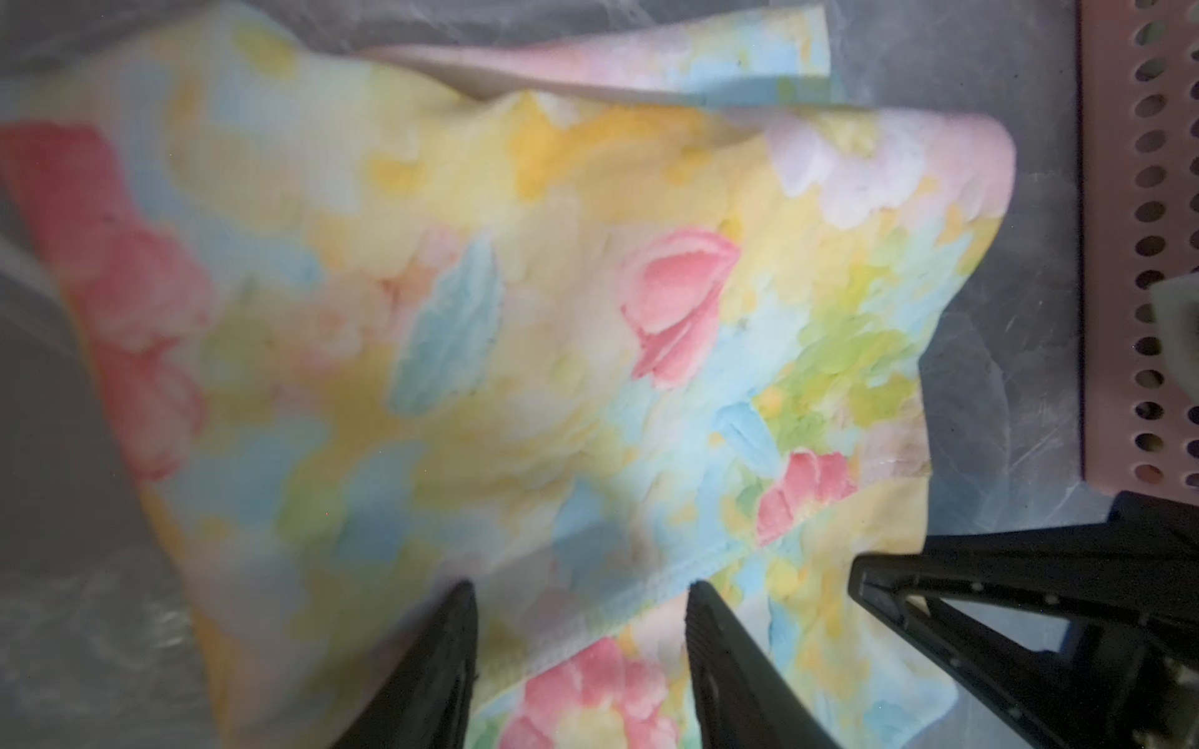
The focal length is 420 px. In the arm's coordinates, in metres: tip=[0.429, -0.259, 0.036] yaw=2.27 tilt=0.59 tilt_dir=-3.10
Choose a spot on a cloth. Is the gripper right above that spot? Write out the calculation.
Cloth: pixel (522, 341)
Spot straight below the gripper: (573, 598)
Gap right in the picture ≈ -0.015 m
Gap up in the picture ≈ 0.056 m
Picture right, in the arm's axes = (cos(yaw), sin(yaw)) = (cos(2.27), sin(2.27)) = (-0.644, 0.765)
Picture up, in the arm's axes = (-sin(yaw), cos(yaw)) = (-0.765, -0.644)
Move = gap right · picture right + gap up · picture up = -0.015 · (-0.644, 0.765) + 0.056 · (-0.765, -0.644) = (-0.033, -0.048) m
Goal = tip + move = (0.429, -0.259) + (-0.033, -0.048) = (0.396, -0.307) m
Distance to move = √((-0.033)² + (-0.048)²) = 0.058 m
Lined up (within 0.02 m)? 0.058 ≥ 0.02, so no
